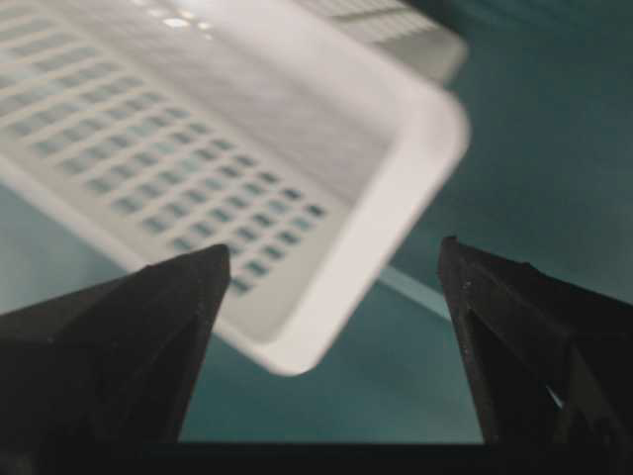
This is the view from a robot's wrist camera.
Give me the range from the camera to the point at (249, 133). (Unit: inches)

13.7 inches.

Give me the range from the camera to the point at (472, 449). (Unit: inches)

3.1 inches.

Give me the range from the camera to the point at (433, 323). (Unit: inches)

14.4 inches.

Give me the range from the camera to the point at (305, 203). (Unit: inches)

13.4 inches.

Give me the range from the camera to the point at (370, 252). (Unit: inches)

8.6 inches.

Give me the range from the camera to the point at (501, 162). (Unit: inches)

12.0 inches.

